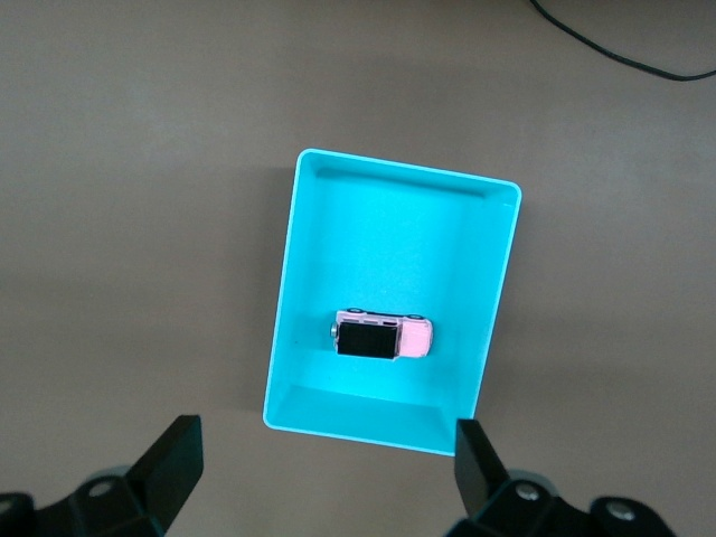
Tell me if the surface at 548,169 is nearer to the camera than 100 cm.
yep
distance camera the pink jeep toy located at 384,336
53.2 cm
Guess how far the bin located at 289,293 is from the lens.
51.6 cm
